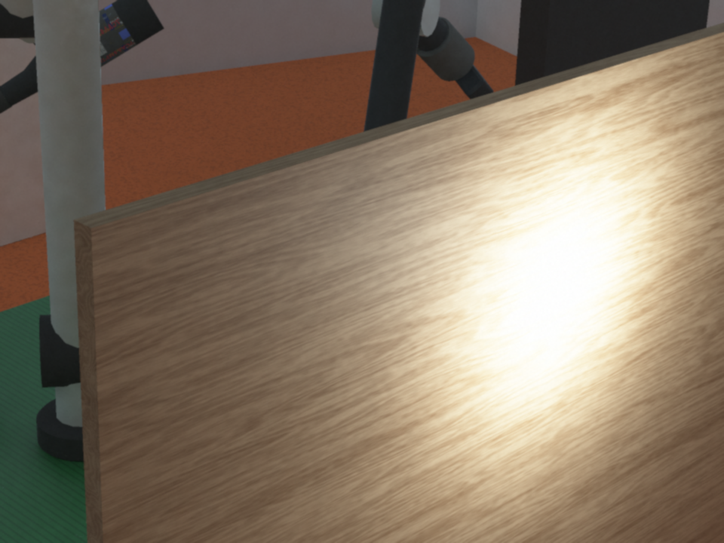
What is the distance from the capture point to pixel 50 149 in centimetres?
169.1

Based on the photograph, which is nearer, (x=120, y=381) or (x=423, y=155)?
(x=120, y=381)

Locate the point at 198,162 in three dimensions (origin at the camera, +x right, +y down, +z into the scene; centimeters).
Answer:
(-48.0, -32.0, 482.4)

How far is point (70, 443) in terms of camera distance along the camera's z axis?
1.853 m

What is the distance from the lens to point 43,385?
1841 millimetres

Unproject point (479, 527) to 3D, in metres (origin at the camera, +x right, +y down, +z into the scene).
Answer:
(0.113, 0.247, 1.582)

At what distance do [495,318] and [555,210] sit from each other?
115 mm

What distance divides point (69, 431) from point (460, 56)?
2.361 ft

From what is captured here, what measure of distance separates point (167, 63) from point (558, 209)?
4185 millimetres

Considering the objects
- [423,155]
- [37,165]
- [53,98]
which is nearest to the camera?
[423,155]

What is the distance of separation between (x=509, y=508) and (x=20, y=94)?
847mm

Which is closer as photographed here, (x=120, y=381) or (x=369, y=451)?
(x=120, y=381)

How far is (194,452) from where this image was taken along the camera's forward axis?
125.9cm

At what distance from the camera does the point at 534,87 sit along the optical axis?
143.7 cm

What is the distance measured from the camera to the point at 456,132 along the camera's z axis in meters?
1.367

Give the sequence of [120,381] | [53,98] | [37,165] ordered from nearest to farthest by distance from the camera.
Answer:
[120,381], [53,98], [37,165]

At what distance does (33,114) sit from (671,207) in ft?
9.078

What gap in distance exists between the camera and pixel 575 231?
1.542m

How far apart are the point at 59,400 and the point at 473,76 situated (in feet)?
2.330

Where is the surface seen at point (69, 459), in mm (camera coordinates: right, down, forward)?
(-333, 214, 1862)

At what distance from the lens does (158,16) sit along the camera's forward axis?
5.476m

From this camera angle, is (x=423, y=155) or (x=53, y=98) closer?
(x=423, y=155)

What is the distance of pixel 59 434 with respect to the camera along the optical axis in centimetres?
185.5
